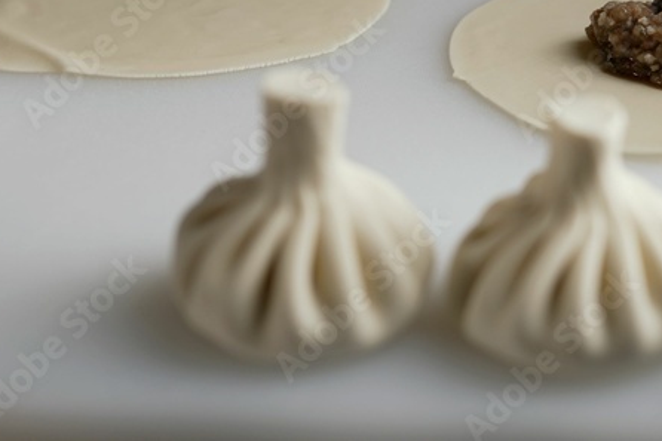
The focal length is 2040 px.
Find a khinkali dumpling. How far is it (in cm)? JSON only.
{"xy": [302, 241], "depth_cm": 54.5}
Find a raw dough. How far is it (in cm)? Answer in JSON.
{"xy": [171, 5], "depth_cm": 76.1}
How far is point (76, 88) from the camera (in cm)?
70.3
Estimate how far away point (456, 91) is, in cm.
70.4
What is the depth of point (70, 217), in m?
0.63
